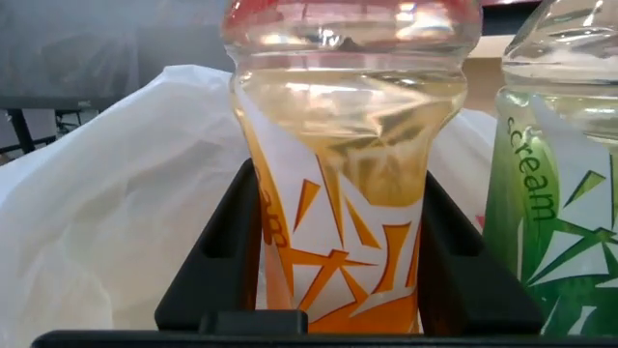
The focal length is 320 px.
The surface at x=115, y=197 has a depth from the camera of 0.157 metres.
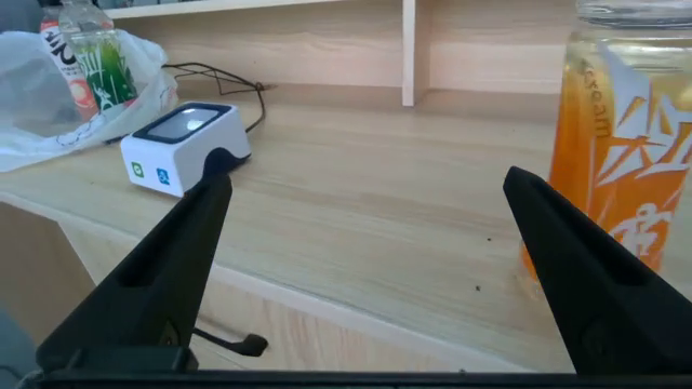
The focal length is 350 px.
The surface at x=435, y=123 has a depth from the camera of 0.491 metres.
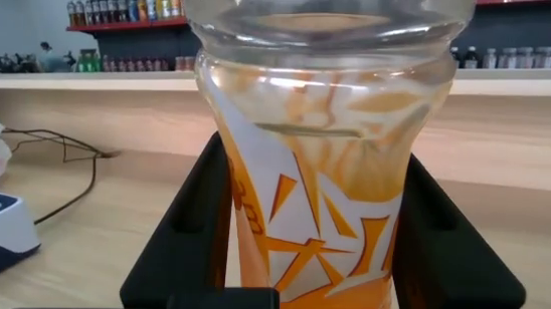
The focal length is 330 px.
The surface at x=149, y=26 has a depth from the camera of 2.079 metres.
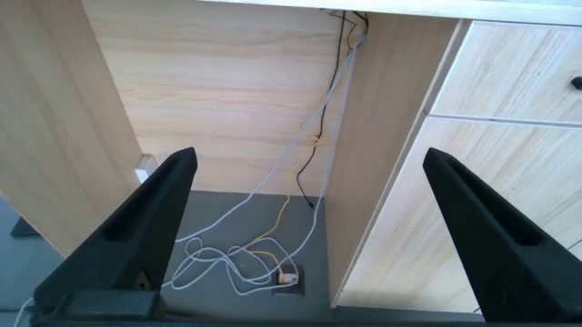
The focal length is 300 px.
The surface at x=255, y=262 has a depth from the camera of 1.107 metres.
